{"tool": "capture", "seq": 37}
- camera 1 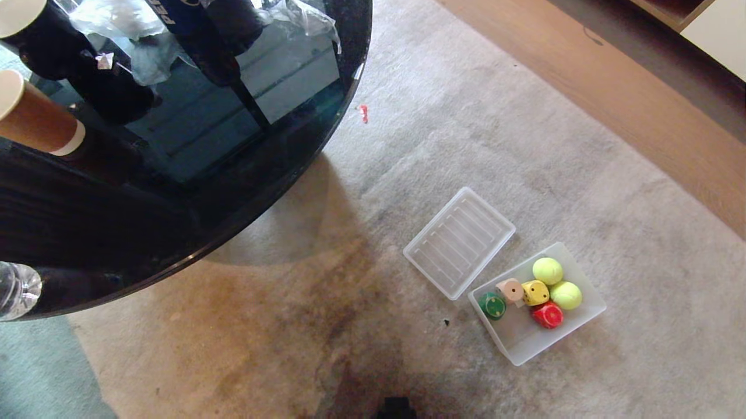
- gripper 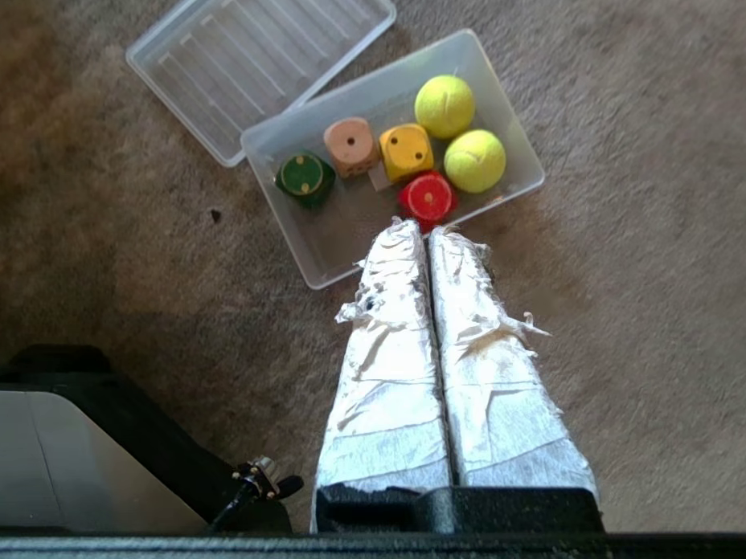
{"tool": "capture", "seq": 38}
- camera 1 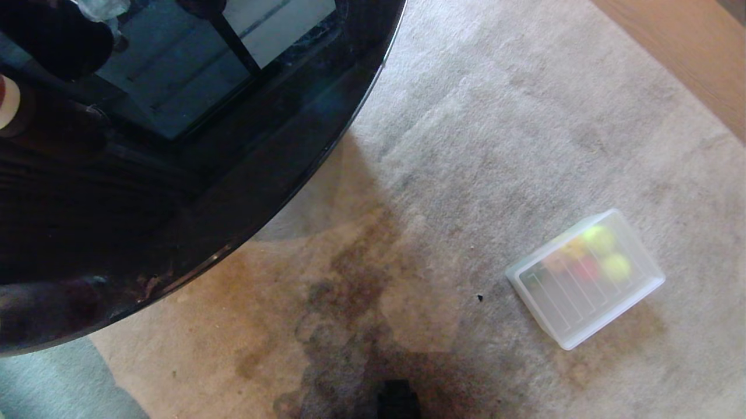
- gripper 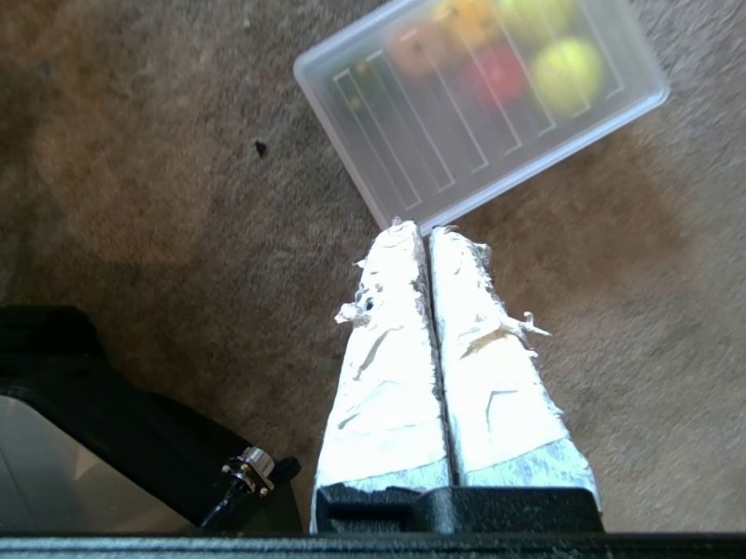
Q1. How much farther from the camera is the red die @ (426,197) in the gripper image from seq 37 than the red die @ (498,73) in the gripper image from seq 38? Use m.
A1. 0.093

